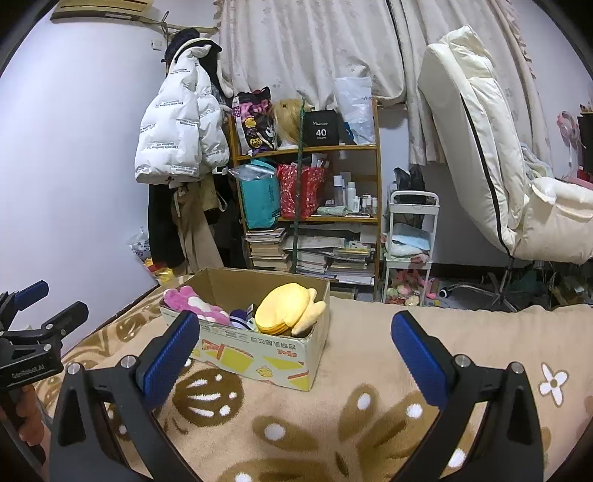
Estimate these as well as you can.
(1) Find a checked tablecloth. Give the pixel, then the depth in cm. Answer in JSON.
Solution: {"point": null, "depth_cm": null}
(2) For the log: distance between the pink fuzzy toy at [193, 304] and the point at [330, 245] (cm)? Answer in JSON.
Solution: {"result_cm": 86.4}
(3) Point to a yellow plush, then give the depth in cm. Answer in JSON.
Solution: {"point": [287, 310], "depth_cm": 26.5}
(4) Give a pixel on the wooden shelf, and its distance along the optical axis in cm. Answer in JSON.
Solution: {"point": [346, 219], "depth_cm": 101.9}
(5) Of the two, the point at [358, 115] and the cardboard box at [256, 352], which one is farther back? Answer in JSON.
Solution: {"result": "point at [358, 115]"}
